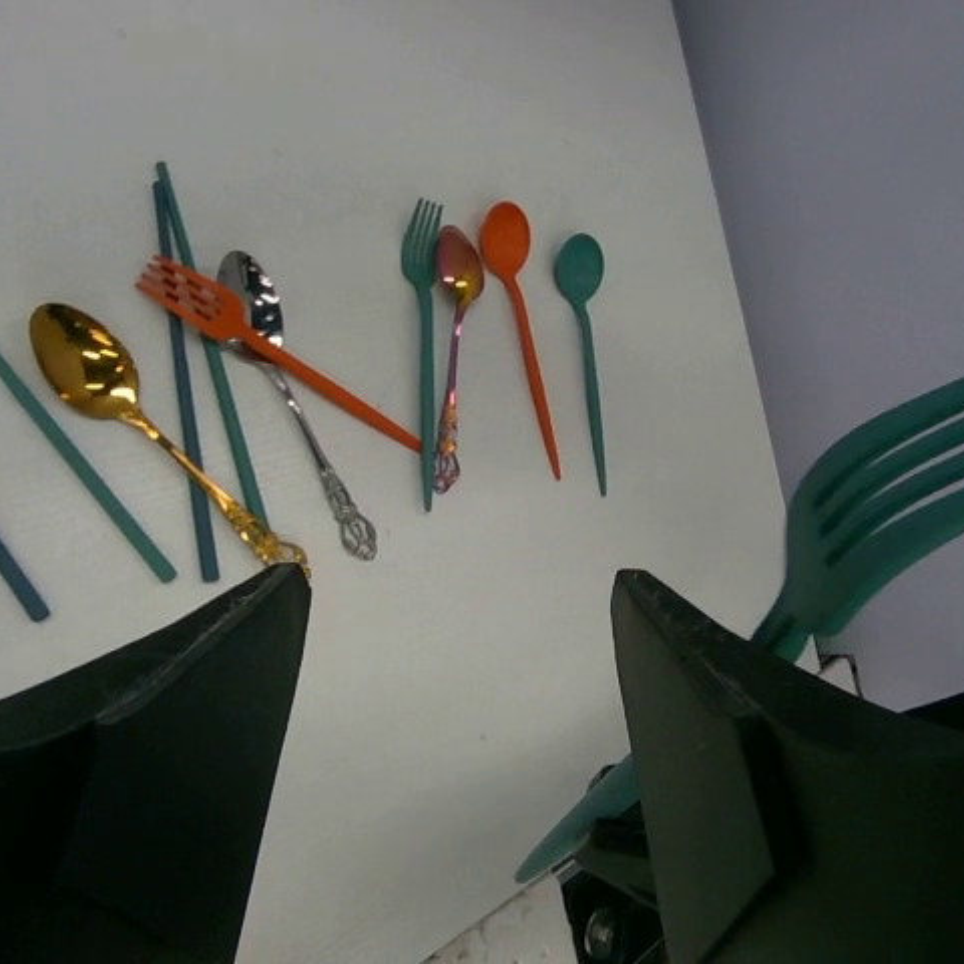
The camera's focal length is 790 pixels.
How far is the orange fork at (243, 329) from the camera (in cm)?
38.9
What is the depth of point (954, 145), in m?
0.573
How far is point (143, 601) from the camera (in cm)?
33.6
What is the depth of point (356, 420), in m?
0.416
